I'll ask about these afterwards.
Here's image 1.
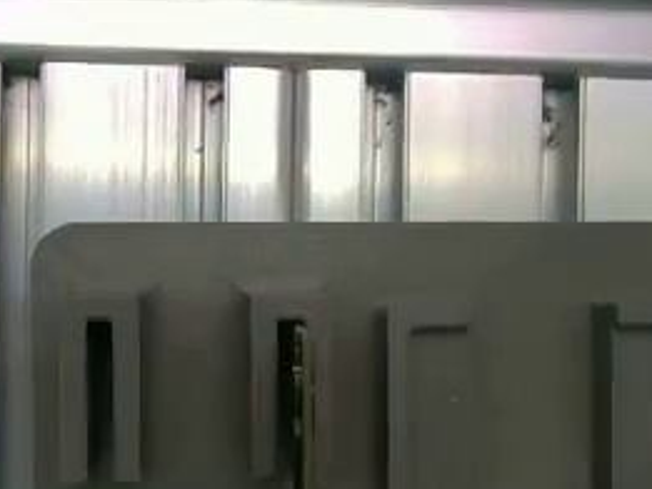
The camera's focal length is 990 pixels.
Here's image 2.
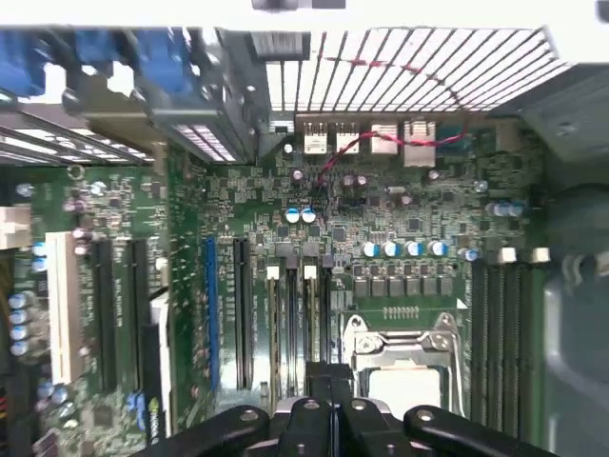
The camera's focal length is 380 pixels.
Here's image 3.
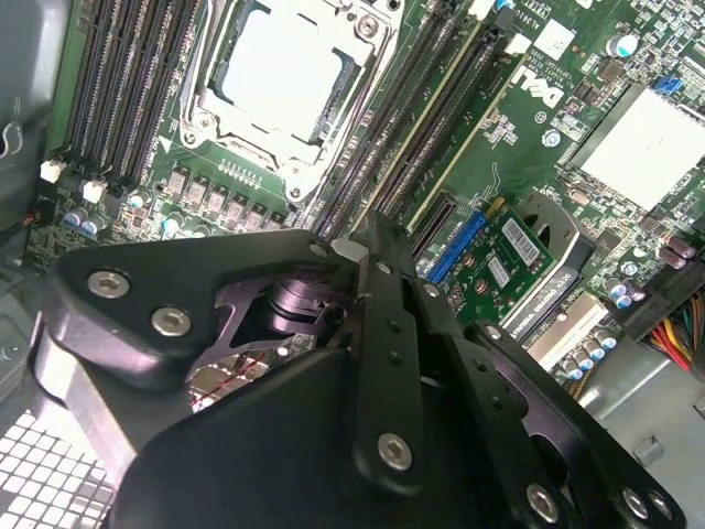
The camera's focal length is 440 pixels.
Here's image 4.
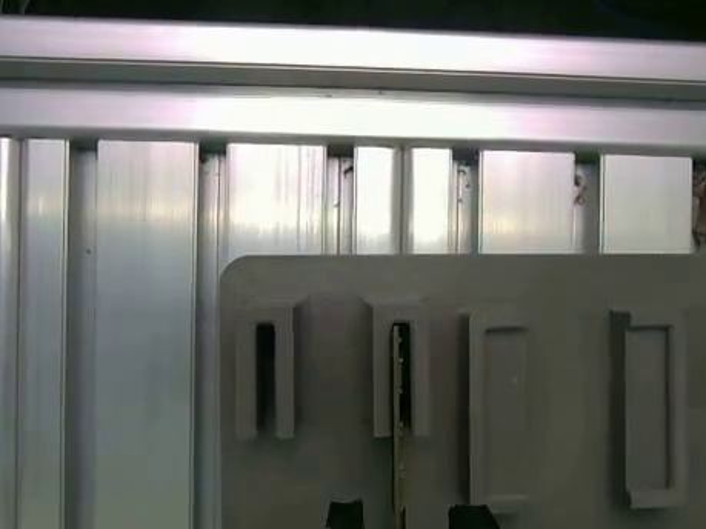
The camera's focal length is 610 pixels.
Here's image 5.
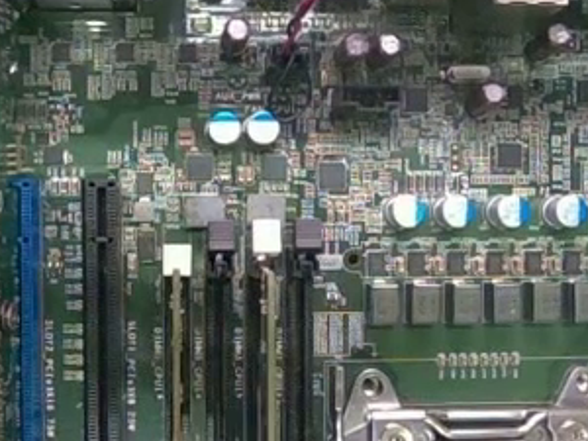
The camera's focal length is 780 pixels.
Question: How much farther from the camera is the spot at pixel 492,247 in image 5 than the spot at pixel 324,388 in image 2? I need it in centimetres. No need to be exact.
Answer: 7 cm

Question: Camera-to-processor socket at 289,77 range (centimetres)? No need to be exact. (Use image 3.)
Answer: 19 cm

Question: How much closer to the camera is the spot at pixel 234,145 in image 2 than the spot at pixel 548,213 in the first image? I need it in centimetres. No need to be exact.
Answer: 6 cm

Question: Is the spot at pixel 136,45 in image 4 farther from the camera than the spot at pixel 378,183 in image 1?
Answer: no

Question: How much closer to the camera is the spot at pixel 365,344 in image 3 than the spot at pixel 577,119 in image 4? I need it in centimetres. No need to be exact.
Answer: 11 cm

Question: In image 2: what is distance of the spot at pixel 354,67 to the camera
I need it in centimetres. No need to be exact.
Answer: 13 cm

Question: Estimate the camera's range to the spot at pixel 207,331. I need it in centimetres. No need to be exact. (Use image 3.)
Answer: 8 cm

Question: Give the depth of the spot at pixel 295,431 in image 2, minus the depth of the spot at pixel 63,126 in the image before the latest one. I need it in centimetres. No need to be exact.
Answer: -10 cm

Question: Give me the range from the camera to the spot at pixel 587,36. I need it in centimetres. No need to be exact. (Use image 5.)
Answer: 21 cm

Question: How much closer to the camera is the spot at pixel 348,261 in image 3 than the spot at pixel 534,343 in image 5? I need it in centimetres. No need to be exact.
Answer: 7 cm

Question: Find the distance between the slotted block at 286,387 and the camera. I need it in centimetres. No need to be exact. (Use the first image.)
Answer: 19 cm

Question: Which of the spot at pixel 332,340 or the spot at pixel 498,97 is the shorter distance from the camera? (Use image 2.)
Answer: the spot at pixel 498,97

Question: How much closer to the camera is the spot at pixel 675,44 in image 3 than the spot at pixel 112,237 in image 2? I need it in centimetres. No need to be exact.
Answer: 4 cm

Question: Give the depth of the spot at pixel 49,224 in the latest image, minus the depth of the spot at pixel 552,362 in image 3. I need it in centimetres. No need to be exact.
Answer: -6 cm

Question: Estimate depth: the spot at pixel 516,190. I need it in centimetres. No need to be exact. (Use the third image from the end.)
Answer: 21 cm

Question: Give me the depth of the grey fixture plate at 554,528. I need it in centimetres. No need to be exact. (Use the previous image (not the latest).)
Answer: 18 cm

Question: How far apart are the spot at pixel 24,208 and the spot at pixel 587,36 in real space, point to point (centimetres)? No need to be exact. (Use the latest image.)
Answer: 15 cm

